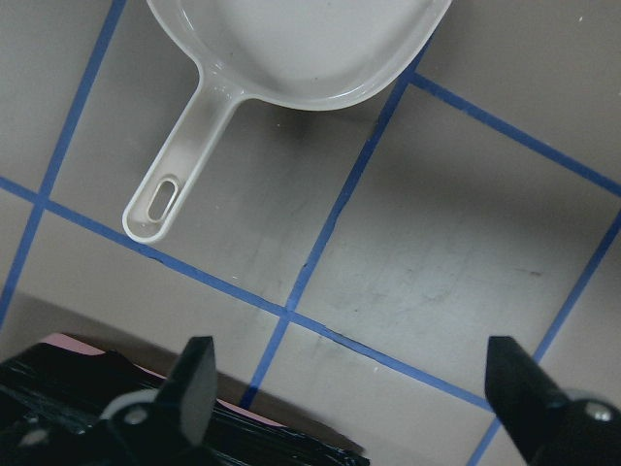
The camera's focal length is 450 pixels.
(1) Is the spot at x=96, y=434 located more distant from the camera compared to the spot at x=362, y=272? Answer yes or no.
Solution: No.
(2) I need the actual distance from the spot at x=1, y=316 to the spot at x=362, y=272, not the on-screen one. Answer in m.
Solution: 0.334 metres.
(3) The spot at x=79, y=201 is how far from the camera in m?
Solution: 0.397 metres.
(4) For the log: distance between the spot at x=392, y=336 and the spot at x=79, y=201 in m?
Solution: 0.308 metres.
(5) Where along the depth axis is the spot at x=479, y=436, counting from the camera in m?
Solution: 0.450 metres.
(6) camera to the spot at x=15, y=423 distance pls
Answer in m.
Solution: 0.352 metres.
